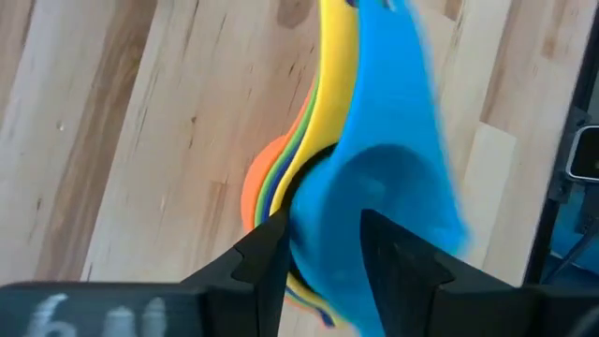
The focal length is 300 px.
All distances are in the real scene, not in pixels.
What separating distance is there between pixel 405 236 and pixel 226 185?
0.110 meters

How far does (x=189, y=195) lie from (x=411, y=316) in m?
0.126

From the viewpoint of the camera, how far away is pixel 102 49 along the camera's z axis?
0.141 metres

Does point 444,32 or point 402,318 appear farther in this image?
point 444,32

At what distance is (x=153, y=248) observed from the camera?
0.512ft

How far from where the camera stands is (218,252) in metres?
0.168

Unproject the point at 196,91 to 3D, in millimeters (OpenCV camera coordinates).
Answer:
(-55, -41, 156)

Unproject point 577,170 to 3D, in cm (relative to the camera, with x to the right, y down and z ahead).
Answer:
(22.2, 0.0, 24.1)

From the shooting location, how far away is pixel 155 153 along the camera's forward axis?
0.153 m

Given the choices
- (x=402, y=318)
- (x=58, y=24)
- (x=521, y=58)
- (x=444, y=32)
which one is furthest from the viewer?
(x=521, y=58)

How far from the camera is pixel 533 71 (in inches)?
9.43

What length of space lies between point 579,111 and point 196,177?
31.7 centimetres

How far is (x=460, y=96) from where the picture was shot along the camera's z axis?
216 mm

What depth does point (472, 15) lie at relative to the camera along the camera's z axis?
0.213 meters

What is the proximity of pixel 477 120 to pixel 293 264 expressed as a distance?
19.2cm

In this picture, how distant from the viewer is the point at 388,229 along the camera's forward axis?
87 mm

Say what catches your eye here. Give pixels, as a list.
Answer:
- teal measuring cup (393, 178)

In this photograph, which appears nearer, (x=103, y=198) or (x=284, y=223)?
(x=284, y=223)
